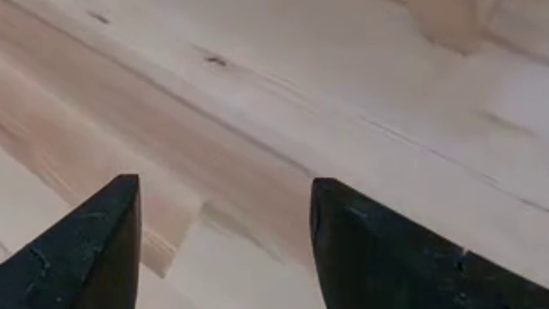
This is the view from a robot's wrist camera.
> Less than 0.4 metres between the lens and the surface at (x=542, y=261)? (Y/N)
Y.
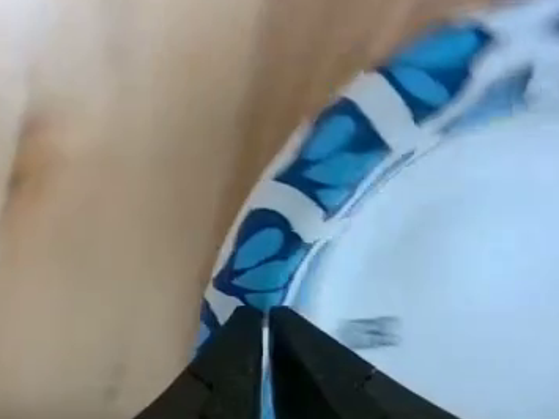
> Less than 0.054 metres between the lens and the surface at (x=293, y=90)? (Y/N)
N.
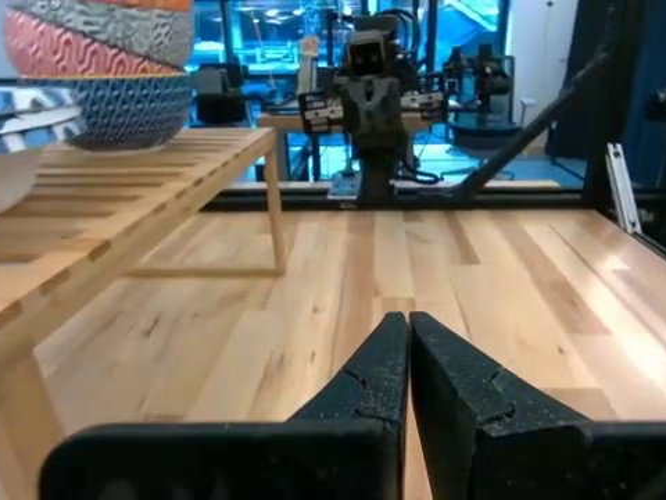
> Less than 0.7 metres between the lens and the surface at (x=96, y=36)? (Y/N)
Y.
